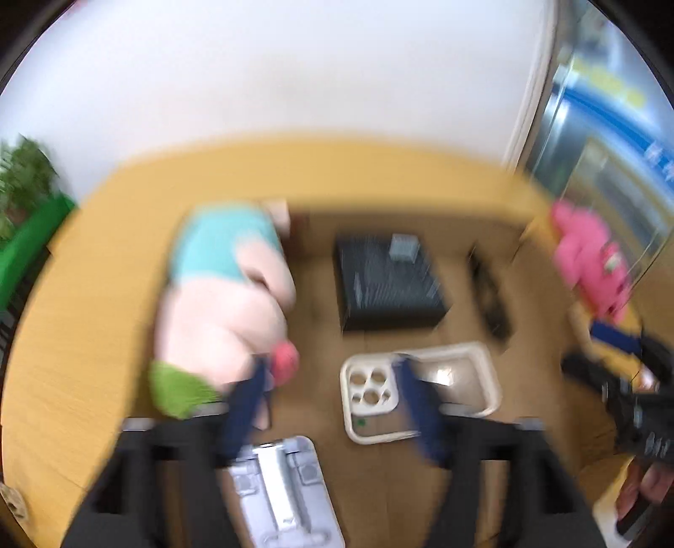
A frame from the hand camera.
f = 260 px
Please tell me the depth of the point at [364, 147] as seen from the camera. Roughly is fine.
I'd say 0.61 m.
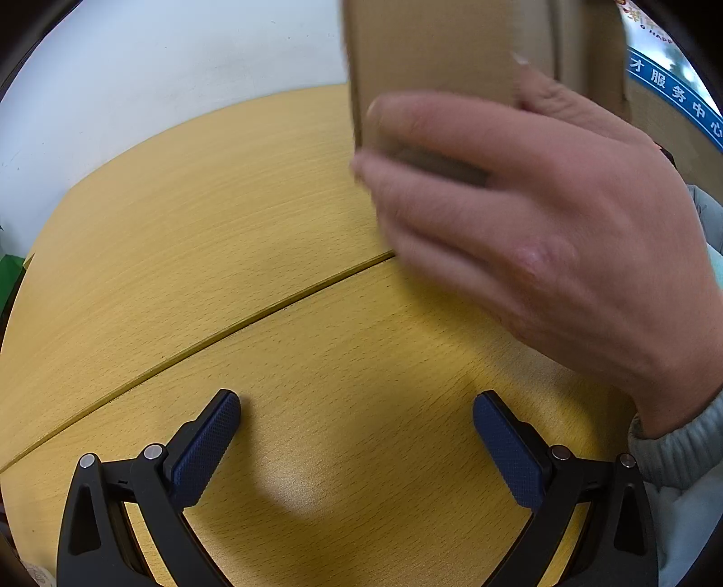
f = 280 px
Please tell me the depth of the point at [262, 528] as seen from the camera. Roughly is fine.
I'd say 0.08 m.
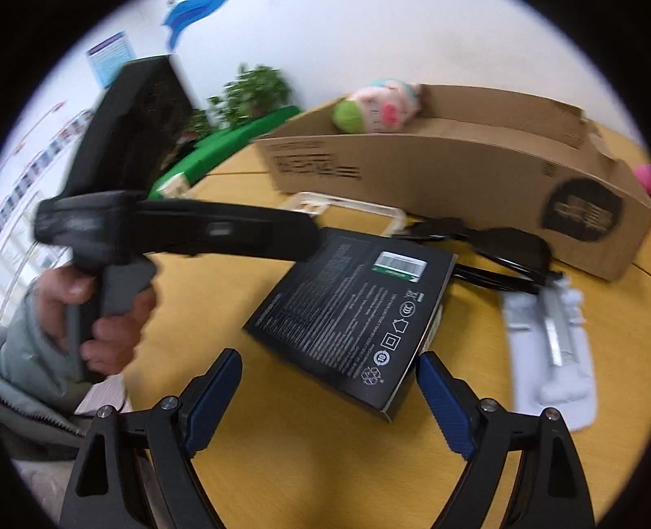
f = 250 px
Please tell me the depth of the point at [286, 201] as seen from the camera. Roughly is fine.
I'd say 0.32 m.
